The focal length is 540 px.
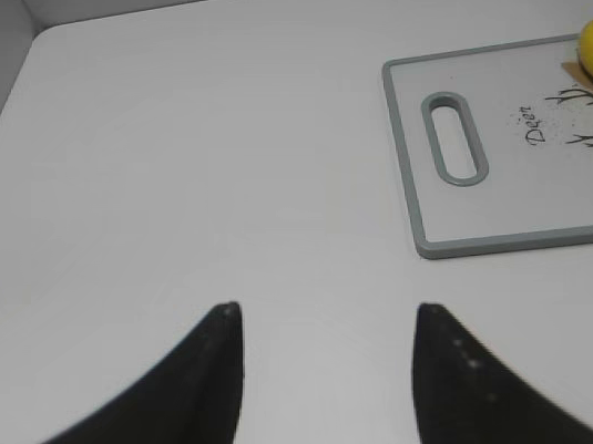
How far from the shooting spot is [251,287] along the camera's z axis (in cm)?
39.9

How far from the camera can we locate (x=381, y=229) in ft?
1.34

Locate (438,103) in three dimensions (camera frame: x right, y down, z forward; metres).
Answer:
(0.126, -0.105, 0.476)

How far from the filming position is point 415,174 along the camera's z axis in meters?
0.43

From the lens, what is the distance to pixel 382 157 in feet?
1.49

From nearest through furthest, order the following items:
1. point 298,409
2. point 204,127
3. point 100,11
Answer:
point 298,409, point 204,127, point 100,11

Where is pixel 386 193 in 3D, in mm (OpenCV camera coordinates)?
(71, -23, 429)

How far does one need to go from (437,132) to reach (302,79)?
6.05 inches

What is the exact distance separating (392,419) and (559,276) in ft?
0.48

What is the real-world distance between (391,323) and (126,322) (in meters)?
0.19

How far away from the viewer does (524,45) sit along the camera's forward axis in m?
0.50

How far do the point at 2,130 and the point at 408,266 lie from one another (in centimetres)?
43.7

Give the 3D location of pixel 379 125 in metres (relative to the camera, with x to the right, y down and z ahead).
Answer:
(0.074, -0.086, 0.477)

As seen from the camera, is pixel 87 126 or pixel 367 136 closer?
pixel 367 136

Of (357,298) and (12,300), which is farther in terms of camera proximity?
(12,300)

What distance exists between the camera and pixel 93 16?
0.68m

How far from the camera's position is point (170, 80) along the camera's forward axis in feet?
1.87

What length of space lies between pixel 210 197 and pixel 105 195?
0.10 m

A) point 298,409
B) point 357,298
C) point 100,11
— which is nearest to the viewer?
point 298,409

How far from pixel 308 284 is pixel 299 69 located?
252 mm

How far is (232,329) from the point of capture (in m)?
0.11

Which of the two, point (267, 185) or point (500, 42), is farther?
point (500, 42)

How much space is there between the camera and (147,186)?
18.94 inches
